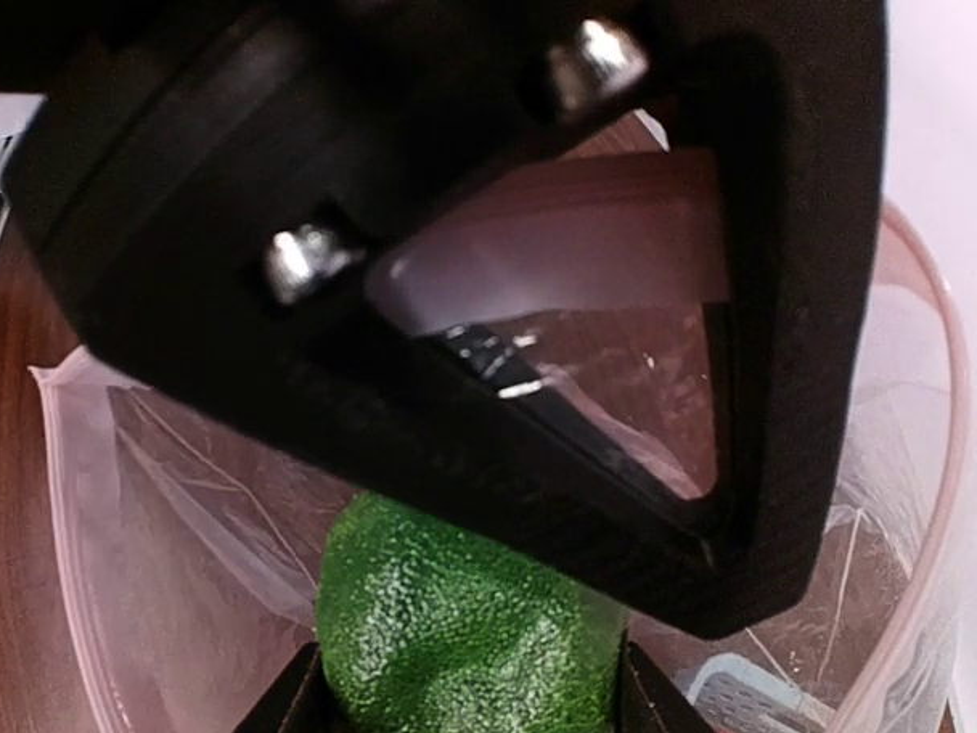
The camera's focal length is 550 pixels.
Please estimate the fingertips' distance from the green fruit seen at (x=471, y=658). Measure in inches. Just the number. 0.9
